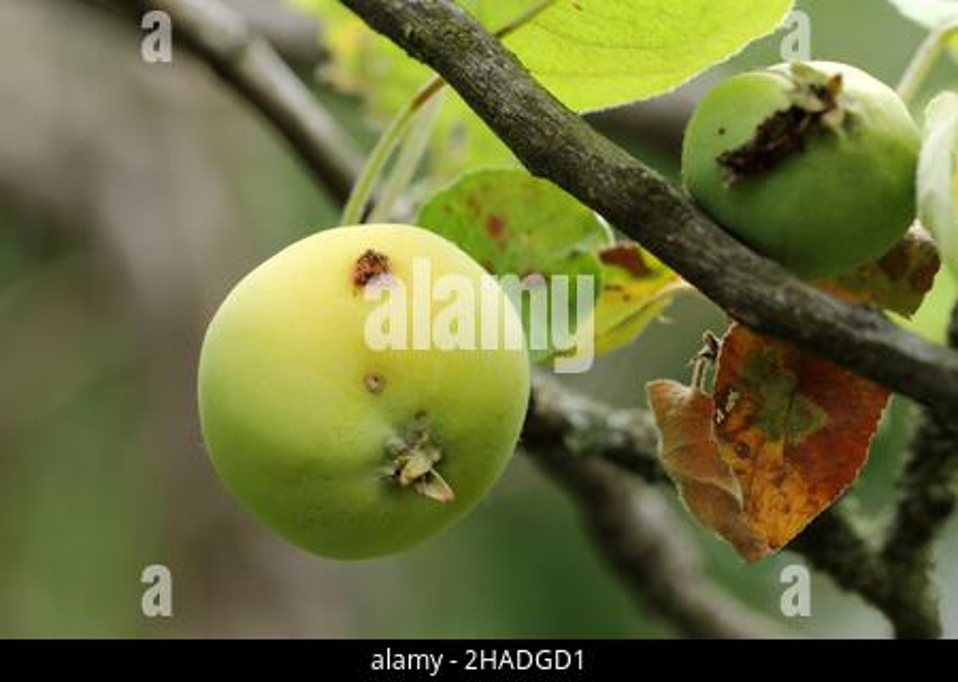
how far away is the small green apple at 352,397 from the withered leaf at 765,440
About 7.8 cm apart.

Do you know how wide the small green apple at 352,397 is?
Maybe 5.3 cm.

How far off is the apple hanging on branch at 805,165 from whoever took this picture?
The apple hanging on branch at 805,165 sits about 39.7 cm away.

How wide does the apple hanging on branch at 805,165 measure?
3.7 cm or so.

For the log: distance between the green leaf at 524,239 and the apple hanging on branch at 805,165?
Approximately 9.6 cm.

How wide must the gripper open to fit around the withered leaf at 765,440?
roughly 3.7 cm

